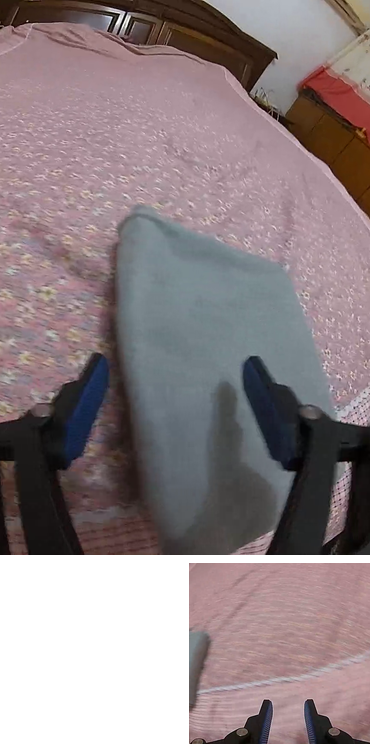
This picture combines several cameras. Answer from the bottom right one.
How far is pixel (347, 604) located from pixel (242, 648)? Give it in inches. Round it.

9

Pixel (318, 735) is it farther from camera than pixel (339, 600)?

nope

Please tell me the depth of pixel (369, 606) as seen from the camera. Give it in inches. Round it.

10

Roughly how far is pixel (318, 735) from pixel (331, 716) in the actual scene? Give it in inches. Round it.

5

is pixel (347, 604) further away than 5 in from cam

yep

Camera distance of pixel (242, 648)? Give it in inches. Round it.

12

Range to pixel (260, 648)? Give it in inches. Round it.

11

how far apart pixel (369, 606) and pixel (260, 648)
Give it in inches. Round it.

9

